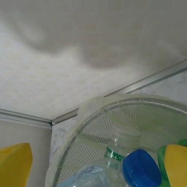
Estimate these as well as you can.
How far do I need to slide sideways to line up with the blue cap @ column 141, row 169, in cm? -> Probably 3.4cm right.
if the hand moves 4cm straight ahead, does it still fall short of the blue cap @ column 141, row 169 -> no
